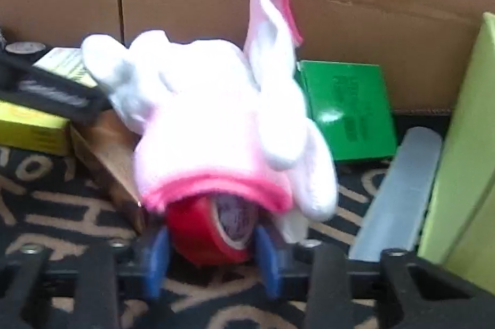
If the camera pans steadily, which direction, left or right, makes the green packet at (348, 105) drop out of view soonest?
left

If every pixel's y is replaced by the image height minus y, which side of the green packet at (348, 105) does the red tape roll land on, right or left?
left

